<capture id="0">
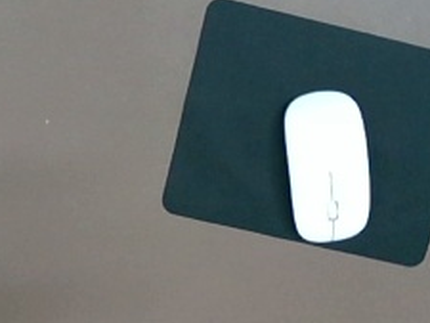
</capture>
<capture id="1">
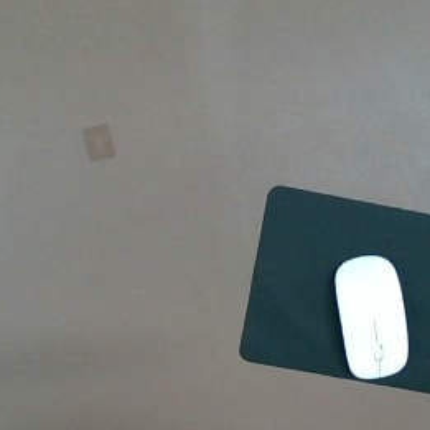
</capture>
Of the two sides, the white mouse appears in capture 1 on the right.
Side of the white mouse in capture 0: right.
